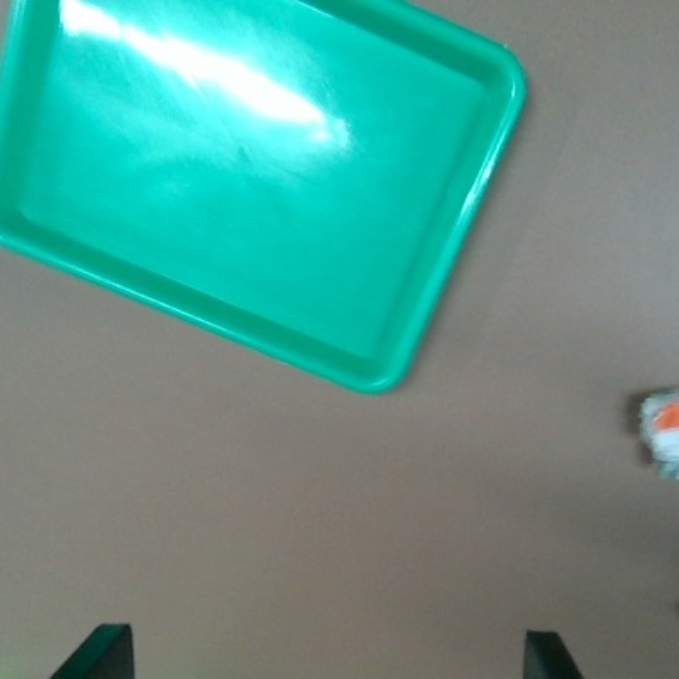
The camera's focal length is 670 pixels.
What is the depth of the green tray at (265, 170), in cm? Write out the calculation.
Physical size ≈ 33.5 cm
Edge pixels: (6, 43), (466, 232)
Size in pixels = √((466 − 6)² + (232 − 43)²) = 497 px
Distance from the camera = focal length × physical size / size in pixels = 670 × 33.5 / 497 = 45.2 cm
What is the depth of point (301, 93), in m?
0.460
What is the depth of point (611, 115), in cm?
45.5
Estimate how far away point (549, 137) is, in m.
0.462
